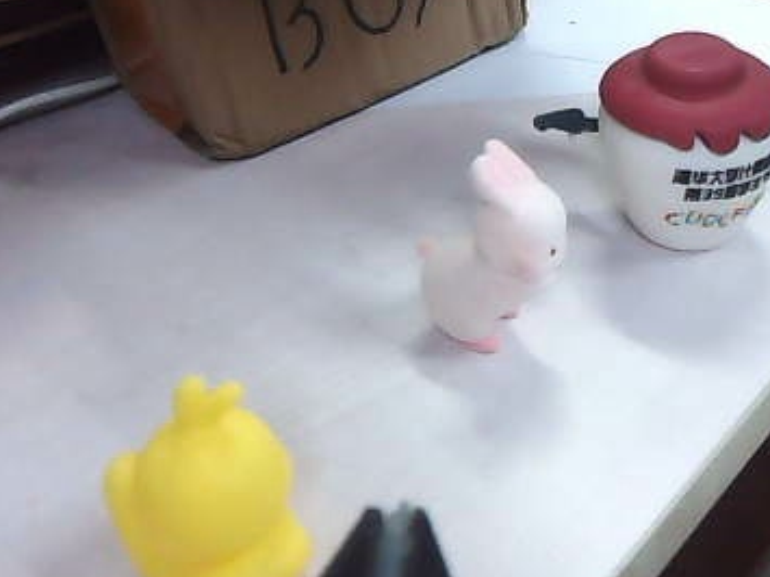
tool tip to the doll, distance please
Round it. Say it as you would aloud.
Twenty centimetres

